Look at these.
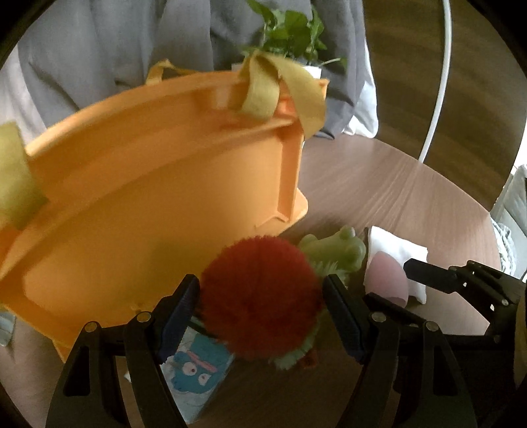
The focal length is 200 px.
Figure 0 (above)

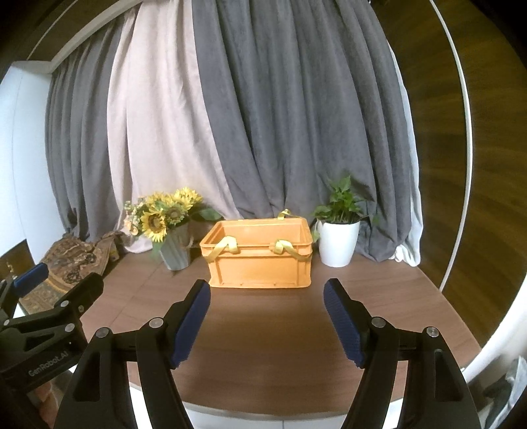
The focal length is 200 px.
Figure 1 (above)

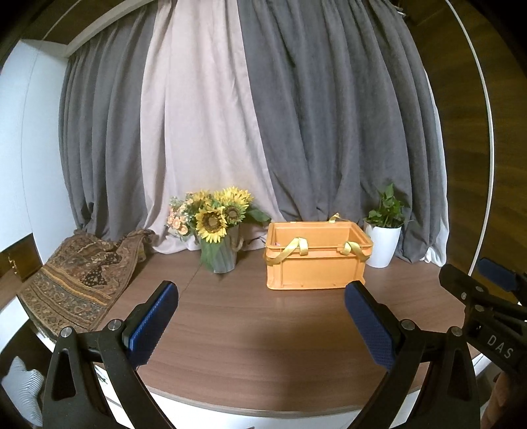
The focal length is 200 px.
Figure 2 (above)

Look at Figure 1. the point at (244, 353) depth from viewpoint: 0.35 metres
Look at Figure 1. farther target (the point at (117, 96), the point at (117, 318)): The point at (117, 96)
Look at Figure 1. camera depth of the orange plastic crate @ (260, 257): 0.51 metres
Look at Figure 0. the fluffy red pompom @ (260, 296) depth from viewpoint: 0.09 metres
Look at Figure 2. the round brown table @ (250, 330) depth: 0.42 metres
